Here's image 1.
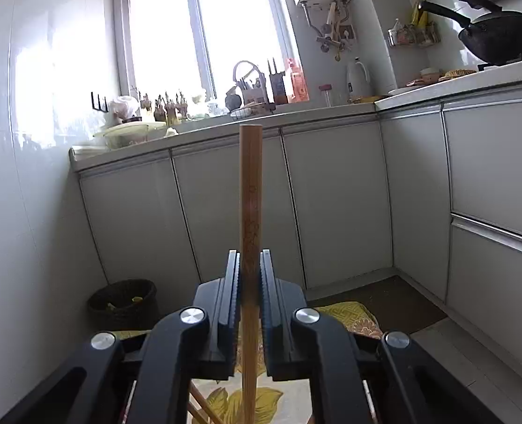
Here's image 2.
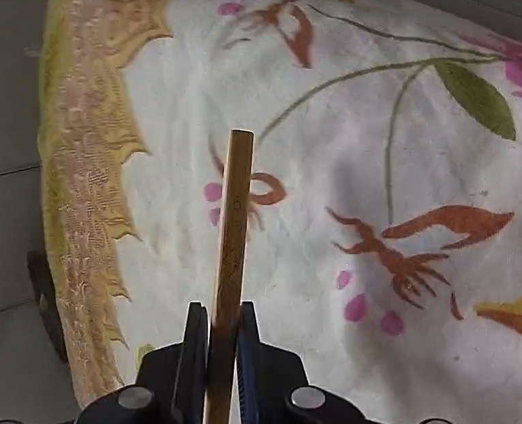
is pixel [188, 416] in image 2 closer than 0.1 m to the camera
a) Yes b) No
a
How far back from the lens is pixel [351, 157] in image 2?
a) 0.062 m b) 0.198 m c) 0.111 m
c
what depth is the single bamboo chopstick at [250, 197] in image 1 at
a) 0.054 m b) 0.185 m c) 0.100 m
c
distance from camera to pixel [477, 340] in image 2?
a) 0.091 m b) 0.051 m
a
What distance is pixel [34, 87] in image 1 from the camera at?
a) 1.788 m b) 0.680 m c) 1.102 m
b
